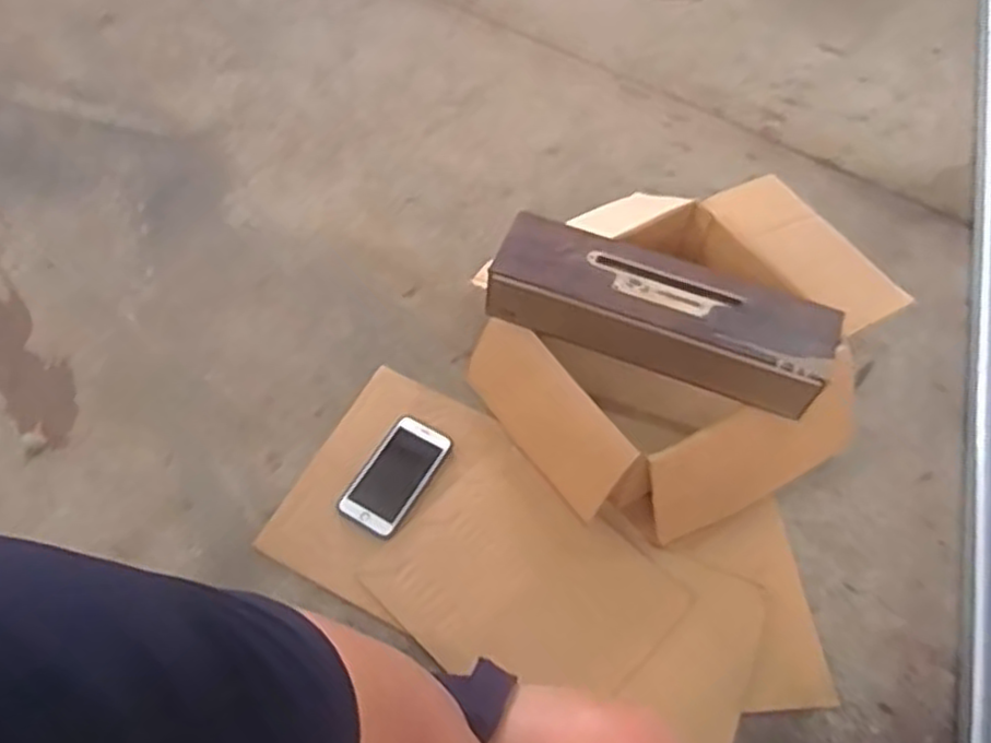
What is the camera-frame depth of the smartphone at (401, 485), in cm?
96.3
